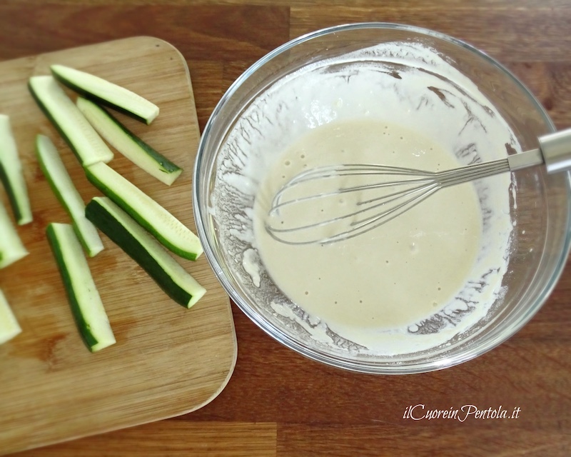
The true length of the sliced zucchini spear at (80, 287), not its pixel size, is 0.080 m.
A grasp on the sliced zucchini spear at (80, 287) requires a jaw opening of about 0.017 m.
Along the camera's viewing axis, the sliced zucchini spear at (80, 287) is 0.416 m out.
